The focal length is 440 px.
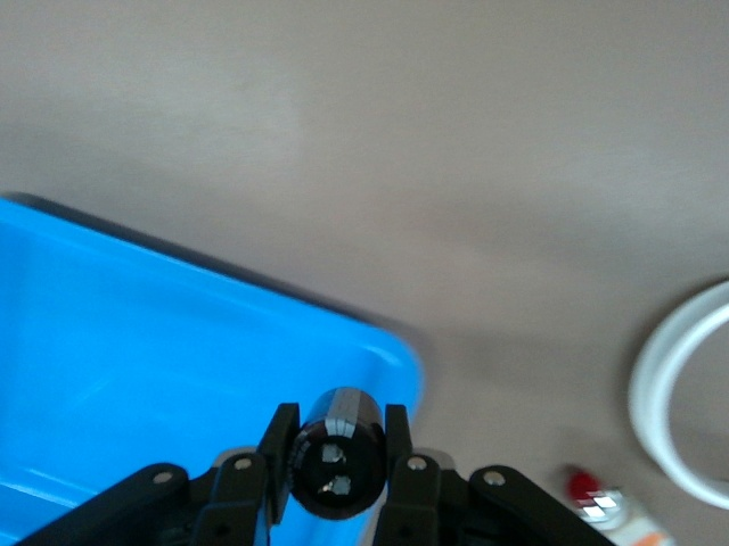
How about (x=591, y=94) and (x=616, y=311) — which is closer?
(x=591, y=94)

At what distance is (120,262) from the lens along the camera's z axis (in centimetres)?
30.1

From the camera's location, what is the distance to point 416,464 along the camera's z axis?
11.7 centimetres

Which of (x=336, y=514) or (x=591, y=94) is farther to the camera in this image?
(x=591, y=94)

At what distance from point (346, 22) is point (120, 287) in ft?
0.755

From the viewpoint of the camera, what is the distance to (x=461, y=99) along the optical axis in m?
0.269

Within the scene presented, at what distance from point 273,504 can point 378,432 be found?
1.41 inches

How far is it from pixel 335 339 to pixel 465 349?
0.296 ft

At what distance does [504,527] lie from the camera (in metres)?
0.099

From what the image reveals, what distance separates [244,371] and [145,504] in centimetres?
22.1

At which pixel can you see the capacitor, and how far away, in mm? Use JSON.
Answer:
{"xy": [337, 452], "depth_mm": 127}

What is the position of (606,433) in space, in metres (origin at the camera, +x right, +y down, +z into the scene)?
(0.172, 0.113, 0.316)

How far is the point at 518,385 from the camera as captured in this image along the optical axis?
1.017 feet

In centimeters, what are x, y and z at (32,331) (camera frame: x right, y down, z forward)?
(-24.3, 3.9, 31.7)

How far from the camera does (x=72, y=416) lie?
13.11 inches

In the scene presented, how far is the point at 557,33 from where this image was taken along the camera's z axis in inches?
10.14

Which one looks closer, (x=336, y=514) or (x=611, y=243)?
(x=336, y=514)

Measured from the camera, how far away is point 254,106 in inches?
10.86
